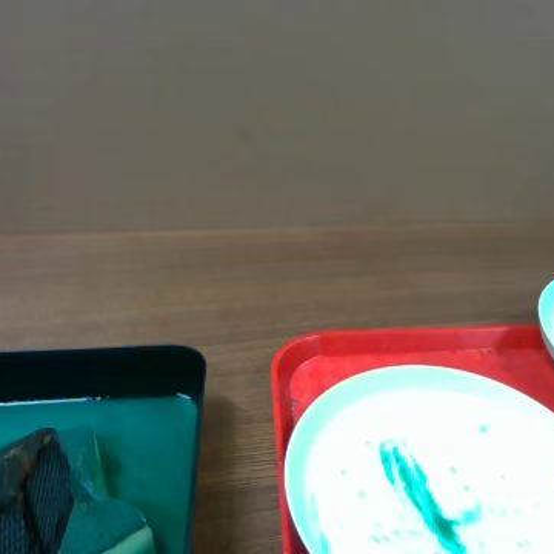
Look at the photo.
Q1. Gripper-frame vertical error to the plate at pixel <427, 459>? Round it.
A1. 16cm down

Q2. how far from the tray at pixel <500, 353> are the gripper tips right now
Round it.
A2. ~35cm

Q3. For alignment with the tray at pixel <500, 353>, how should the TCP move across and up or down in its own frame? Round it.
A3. 15cm to the right, 16cm down

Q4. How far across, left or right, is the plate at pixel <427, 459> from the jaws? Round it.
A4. 7cm to the right

